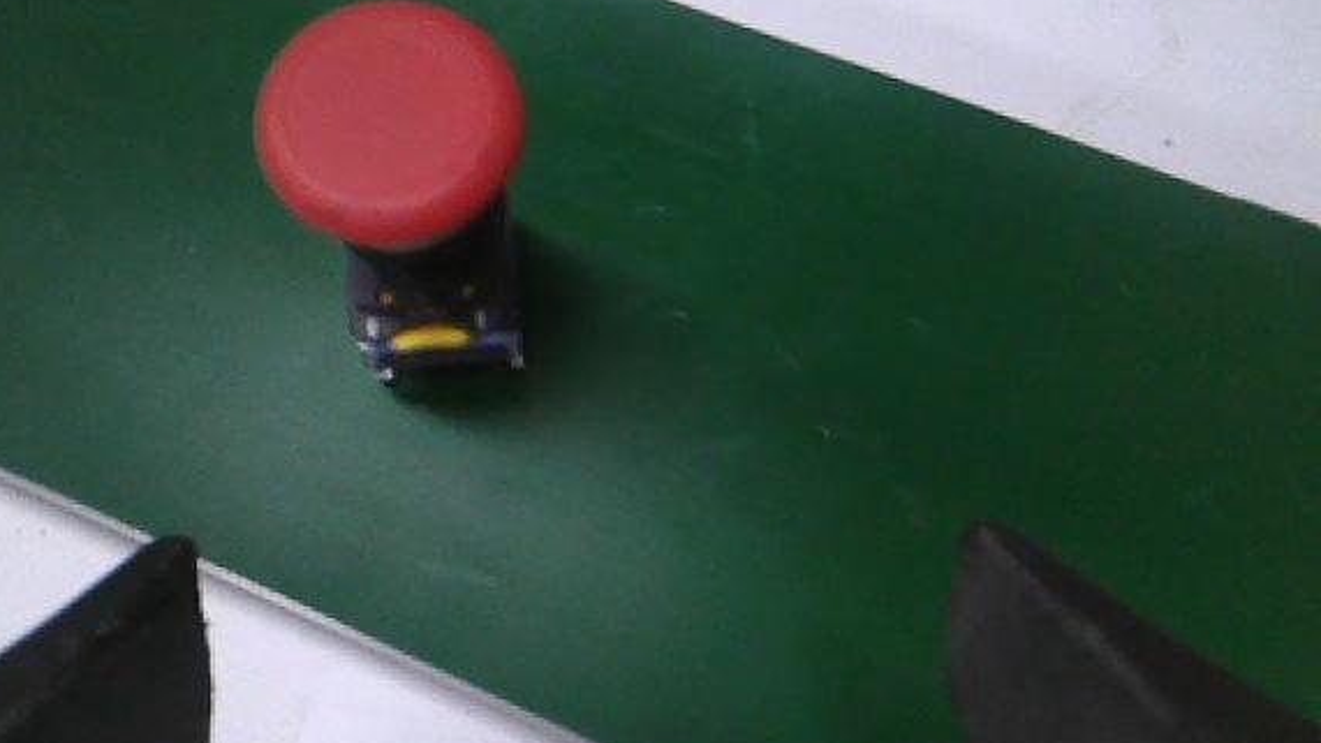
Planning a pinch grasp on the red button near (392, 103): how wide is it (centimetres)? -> 3.7 cm
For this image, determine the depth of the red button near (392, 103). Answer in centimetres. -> 16.0 cm
